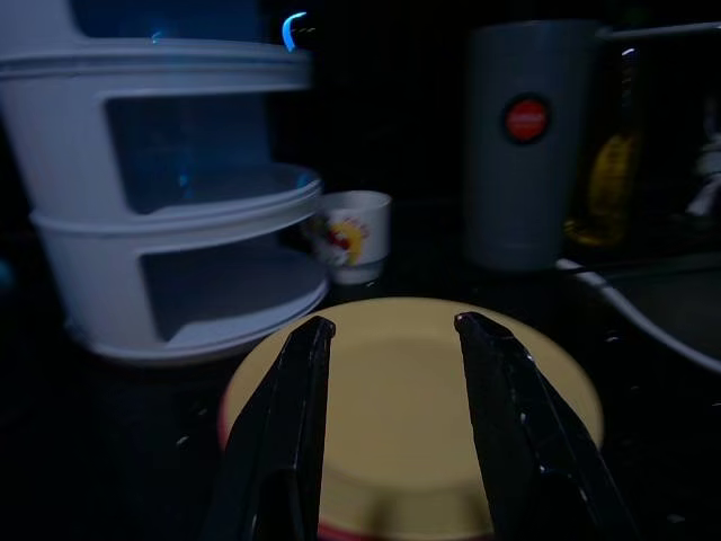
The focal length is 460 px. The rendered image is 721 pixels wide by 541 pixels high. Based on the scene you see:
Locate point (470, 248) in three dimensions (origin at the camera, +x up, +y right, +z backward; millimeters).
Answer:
(21, 120, -518)

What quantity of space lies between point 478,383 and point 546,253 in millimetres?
440

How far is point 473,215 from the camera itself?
50.0 cm

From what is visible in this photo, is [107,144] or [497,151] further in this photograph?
[497,151]

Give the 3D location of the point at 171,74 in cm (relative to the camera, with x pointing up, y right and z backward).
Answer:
(12.0, -12.1, -28.6)

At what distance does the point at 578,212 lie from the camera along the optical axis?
1.930 ft

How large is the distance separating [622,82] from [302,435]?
57.3cm

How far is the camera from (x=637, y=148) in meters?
0.524

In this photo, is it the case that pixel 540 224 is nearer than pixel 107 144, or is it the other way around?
pixel 107 144

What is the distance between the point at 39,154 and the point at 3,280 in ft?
0.340

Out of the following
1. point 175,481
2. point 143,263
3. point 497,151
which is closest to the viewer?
point 175,481

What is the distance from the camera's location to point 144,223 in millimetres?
312

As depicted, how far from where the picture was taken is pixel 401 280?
49.2 cm

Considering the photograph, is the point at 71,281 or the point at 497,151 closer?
the point at 71,281

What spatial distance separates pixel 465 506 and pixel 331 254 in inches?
11.58

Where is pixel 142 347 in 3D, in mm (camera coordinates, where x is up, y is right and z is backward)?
(-63, -171, -352)

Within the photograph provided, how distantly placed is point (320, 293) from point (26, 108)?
0.254m

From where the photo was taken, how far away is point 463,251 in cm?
53.5

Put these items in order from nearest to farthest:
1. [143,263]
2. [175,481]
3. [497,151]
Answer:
[175,481] → [143,263] → [497,151]

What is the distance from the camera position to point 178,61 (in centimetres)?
28.5

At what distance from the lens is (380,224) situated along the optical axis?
46.8cm

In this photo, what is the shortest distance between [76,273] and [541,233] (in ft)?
1.400

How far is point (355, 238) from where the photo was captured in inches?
18.02
